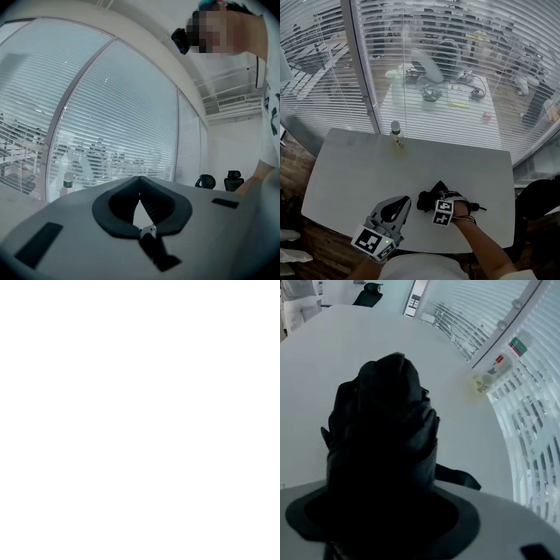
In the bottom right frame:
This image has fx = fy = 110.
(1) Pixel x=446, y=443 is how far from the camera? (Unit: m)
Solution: Depth: 0.269 metres.
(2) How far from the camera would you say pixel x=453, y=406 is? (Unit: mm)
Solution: It's 346 millimetres away.
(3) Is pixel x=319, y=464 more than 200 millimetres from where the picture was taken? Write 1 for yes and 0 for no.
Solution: 0
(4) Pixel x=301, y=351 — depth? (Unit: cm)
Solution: It's roughly 15.9 centimetres from the lens.
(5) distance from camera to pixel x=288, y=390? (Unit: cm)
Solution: 11.8 centimetres, roughly.
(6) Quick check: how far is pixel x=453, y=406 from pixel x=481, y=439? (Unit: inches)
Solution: 5.6 inches
